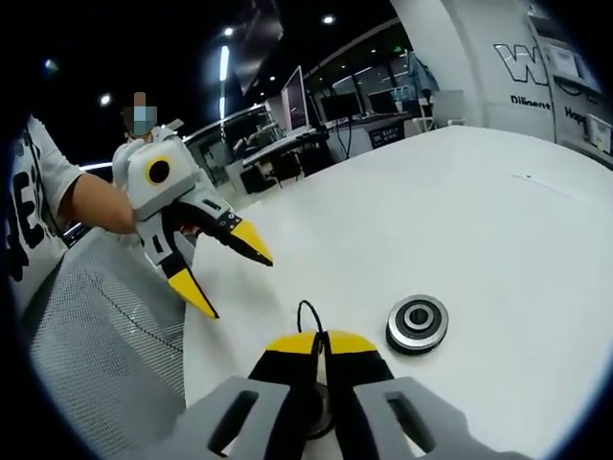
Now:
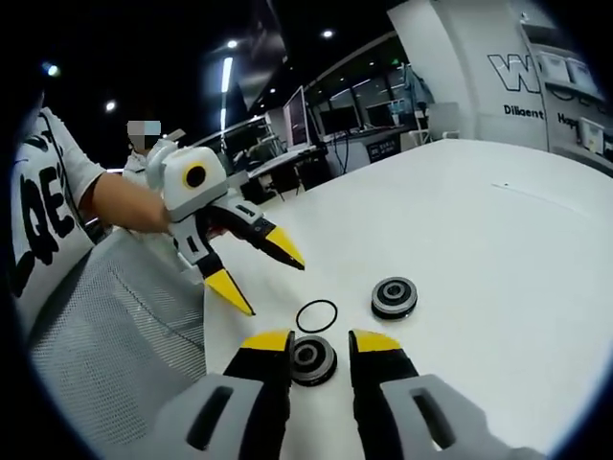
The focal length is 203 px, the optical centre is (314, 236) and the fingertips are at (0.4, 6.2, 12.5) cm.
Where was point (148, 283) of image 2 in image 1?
[128, 288]
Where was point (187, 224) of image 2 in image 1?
[153, 223]
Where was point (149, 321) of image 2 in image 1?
[132, 331]
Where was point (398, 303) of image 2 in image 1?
[426, 331]
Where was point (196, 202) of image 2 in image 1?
[162, 199]
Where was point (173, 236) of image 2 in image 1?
[140, 236]
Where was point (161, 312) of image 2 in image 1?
[142, 320]
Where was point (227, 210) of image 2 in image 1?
[194, 205]
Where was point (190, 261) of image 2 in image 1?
[154, 261]
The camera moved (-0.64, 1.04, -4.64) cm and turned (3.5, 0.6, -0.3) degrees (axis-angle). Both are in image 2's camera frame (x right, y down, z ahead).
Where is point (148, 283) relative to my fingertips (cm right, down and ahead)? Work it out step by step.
Same point in image 1: (128, 288)
Lens distortion: too large to triangulate
Estimated depth: about 21.5 cm
Right of the camera: about -23.9 cm
Down from the camera: about 6.8 cm
From the fingertips = (right, down, depth) - fingertips = (-23.9, 6.8, 21.5) - (0.4, 6.2, 12.5) = (-24.3, 0.6, 9.0) cm
Between the fingers? no
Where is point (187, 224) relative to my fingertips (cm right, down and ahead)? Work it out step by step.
Same point in image 1: (153, 223)
Lens distortion: too large to triangulate
Estimated depth: about 18.7 cm
Right of the camera: about -13.7 cm
Down from the camera: about -1.2 cm
From the fingertips = (right, down, depth) - fingertips = (-13.7, -1.2, 18.7) - (0.4, 6.2, 12.5) = (-14.1, -7.4, 6.2) cm
Between the fingers? no
